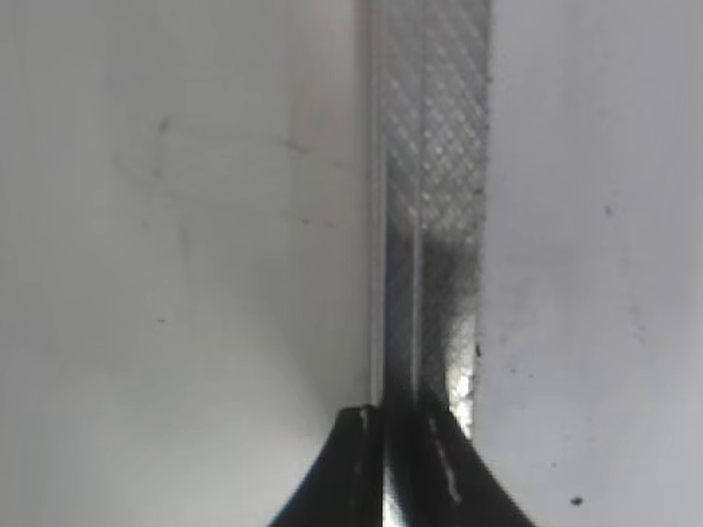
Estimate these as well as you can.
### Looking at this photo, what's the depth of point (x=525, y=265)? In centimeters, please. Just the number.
11.6

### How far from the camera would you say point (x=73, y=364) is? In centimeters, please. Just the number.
11.4

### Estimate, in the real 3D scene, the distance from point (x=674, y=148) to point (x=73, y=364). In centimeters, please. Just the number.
10.1

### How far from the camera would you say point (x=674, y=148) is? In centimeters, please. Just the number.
11.3

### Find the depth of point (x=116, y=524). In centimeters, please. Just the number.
12.1

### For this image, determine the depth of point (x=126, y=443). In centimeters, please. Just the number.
11.8

